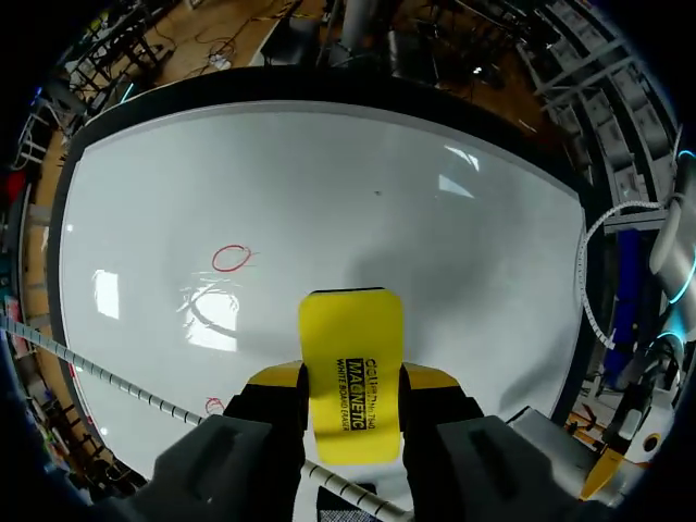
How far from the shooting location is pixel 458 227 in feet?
0.656

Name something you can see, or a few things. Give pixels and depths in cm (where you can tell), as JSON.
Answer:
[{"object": "yellow eraser", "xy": [350, 360], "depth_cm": 9.3}, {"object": "grey cable", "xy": [110, 381]}]

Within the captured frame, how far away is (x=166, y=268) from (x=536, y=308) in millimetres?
415

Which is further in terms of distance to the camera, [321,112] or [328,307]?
[321,112]

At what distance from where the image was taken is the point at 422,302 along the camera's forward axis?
0.195m

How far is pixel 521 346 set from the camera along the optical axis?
216 mm

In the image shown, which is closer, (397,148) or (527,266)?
(397,148)

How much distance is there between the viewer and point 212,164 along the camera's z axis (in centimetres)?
16.8

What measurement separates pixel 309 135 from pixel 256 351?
7.74 inches

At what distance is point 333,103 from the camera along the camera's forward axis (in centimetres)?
18.2

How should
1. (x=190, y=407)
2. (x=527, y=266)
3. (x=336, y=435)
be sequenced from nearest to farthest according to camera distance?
(x=336, y=435)
(x=190, y=407)
(x=527, y=266)

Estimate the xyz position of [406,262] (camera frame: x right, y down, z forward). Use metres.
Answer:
(0.045, -0.003, 0.193)

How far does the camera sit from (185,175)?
0.164m

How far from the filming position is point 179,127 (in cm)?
16.0

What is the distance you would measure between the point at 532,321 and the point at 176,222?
40.9 centimetres

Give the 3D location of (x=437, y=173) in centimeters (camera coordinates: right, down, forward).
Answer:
(8.0, -8.9, 19.7)

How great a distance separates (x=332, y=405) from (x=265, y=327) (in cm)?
10.7

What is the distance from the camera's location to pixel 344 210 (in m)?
0.185
